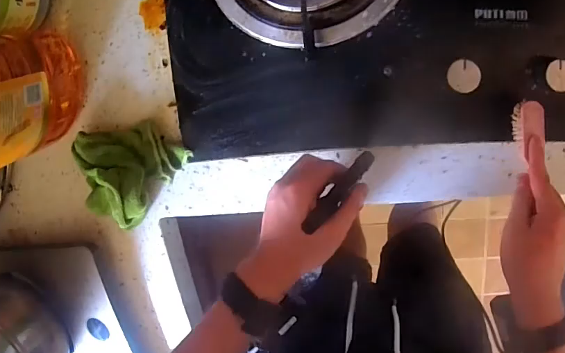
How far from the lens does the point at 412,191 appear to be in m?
0.472

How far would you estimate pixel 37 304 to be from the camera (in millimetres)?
556

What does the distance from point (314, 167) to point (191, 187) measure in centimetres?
19.0

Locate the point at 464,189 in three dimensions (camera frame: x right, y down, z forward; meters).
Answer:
(0.207, 0.013, 0.458)

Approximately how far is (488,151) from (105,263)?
0.548 meters

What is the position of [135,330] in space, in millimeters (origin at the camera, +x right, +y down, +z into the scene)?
(-245, 237, 626)

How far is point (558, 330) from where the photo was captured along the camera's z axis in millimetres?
317

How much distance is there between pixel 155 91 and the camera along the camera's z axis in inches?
19.59

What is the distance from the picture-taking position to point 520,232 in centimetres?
35.2

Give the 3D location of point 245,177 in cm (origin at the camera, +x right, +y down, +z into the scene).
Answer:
(-4.4, 0.0, 50.7)

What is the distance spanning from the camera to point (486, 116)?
0.428 m

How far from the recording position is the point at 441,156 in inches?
17.77

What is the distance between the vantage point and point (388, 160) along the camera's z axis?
0.467 meters

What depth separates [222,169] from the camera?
0.511 meters

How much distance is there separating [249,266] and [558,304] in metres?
0.303
